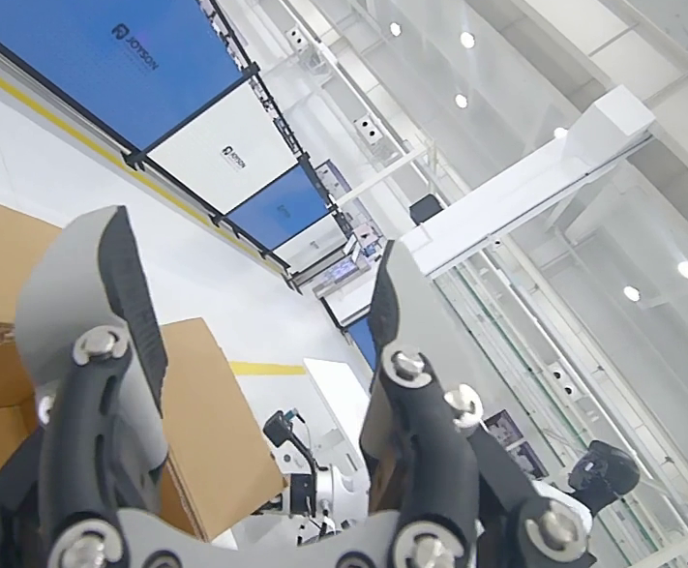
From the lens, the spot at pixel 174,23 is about 240 centimetres away.
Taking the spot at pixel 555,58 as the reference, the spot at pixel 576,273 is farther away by 197 centimetres.
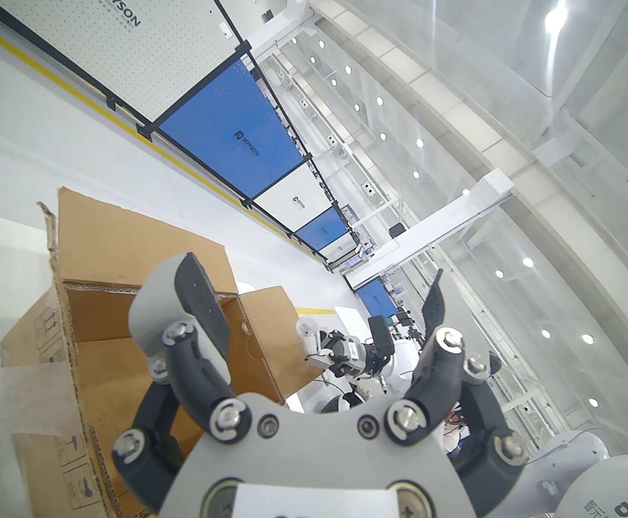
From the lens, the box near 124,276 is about 30 centimetres away.
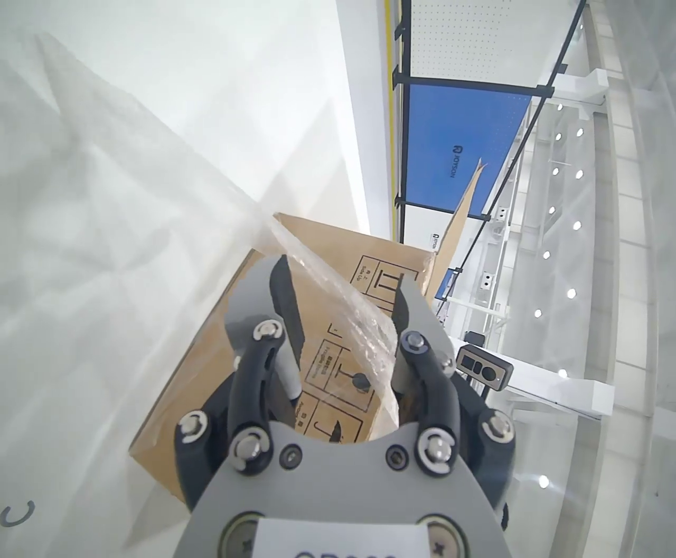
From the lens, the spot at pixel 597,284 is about 457 centimetres away.
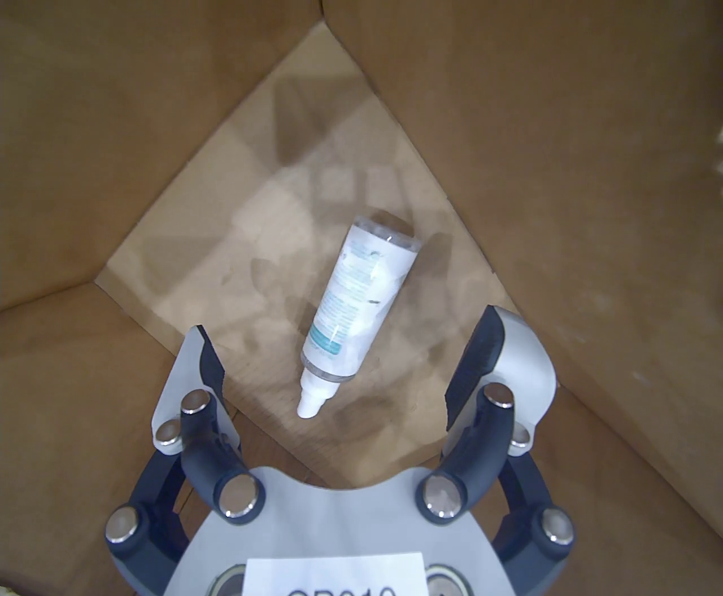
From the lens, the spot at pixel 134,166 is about 12 centimetres away.
